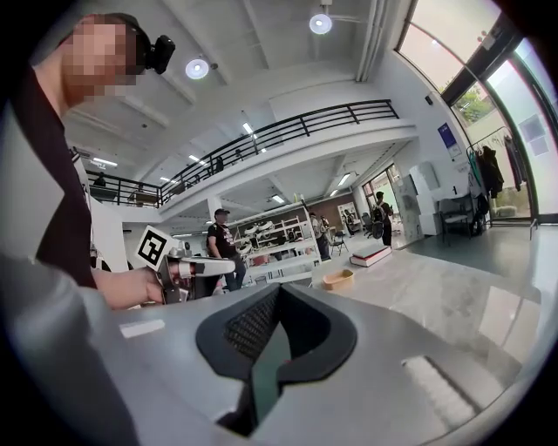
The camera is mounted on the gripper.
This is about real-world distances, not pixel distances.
measured distance point (334,173) to point (325,148) - 1.97 metres
point (295,102) camera distance - 2.91 metres
point (325,148) depth estimate - 2.40 metres
